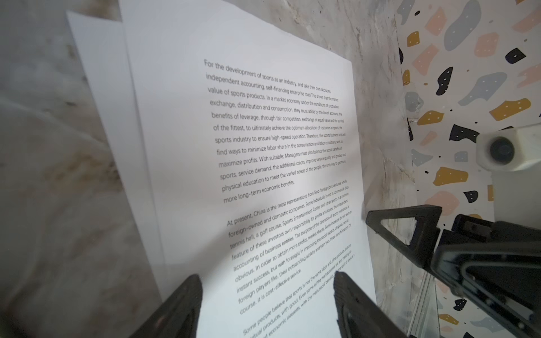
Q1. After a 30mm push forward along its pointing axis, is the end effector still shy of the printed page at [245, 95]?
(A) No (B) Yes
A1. (B) Yes

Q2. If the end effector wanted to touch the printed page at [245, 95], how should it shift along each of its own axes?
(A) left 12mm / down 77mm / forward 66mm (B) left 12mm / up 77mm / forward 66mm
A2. (B) left 12mm / up 77mm / forward 66mm

